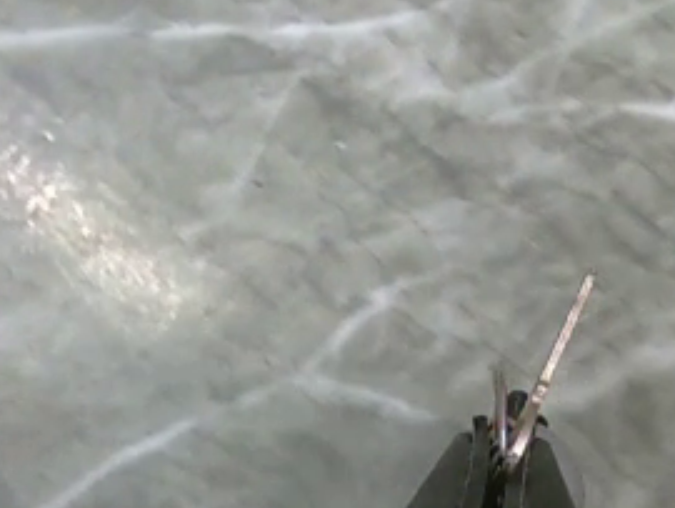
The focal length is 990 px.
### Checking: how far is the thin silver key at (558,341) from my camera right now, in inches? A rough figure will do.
8 in

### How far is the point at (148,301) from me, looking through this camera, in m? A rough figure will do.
0.20 m

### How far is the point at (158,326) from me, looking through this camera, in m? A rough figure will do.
0.20 m

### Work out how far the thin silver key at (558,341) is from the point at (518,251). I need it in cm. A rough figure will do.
2 cm

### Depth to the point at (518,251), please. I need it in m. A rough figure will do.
0.21 m

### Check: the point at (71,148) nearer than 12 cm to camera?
no

